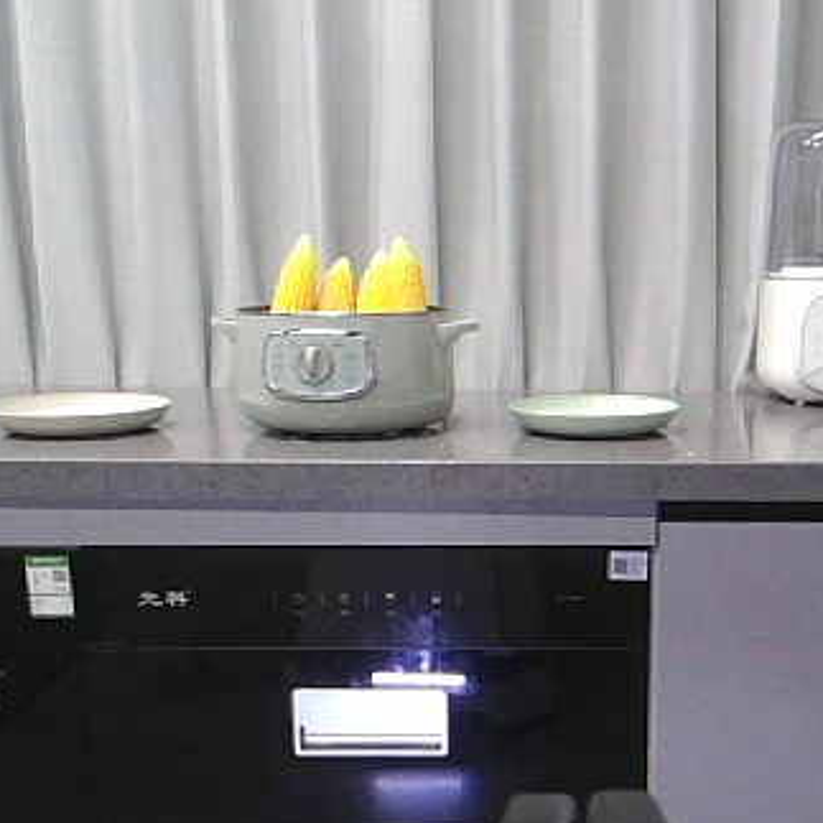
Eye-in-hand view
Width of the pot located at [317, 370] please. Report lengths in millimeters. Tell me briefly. To fit around the pot located at [317, 370], the fingers should spread 122 millimeters.
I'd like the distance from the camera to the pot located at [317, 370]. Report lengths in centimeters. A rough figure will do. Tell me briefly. The camera is separated from the pot located at [317, 370] by 131 centimeters.
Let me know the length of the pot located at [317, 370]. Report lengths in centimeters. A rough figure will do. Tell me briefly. End to end, the pot located at [317, 370] spans about 24 centimeters.
